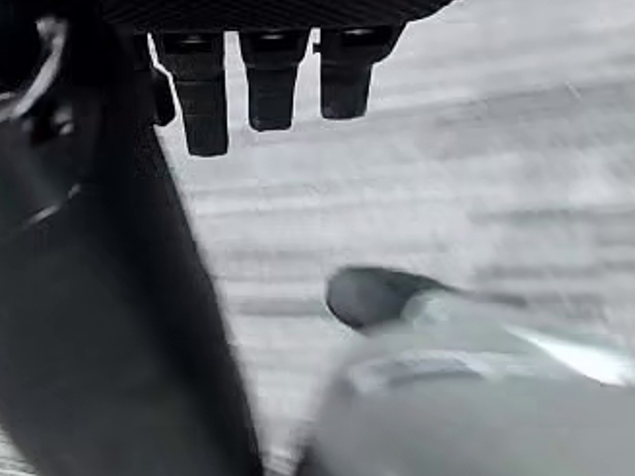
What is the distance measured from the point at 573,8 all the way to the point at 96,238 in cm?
64.4

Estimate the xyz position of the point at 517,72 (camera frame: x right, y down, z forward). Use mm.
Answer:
(192, -165, 616)

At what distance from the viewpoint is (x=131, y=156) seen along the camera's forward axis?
0.073 meters

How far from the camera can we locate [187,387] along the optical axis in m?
0.086

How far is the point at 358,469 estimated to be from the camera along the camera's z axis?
15.4 centimetres

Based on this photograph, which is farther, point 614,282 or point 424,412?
point 614,282

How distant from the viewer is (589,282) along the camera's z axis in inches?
24.03

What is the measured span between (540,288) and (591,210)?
3.33 inches

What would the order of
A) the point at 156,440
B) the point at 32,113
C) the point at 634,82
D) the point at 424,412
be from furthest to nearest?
the point at 634,82 → the point at 424,412 → the point at 156,440 → the point at 32,113

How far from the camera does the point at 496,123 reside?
0.620m

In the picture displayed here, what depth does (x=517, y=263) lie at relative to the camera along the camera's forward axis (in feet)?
2.028

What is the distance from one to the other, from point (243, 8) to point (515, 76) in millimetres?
593

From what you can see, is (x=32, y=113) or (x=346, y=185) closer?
(x=32, y=113)

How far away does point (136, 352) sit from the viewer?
0.077 metres

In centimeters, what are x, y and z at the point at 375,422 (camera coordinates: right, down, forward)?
(1.4, 4.7, 16.7)

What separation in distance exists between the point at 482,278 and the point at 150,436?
1.860ft

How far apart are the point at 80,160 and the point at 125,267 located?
0.016 m

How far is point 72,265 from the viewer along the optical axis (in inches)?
2.60

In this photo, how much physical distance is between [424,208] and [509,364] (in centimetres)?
43.3

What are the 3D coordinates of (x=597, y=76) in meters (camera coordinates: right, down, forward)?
(0.257, -0.155, 0.606)

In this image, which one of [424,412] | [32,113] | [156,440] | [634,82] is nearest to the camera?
[32,113]

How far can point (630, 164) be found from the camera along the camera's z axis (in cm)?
60.4

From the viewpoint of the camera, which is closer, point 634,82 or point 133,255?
point 133,255
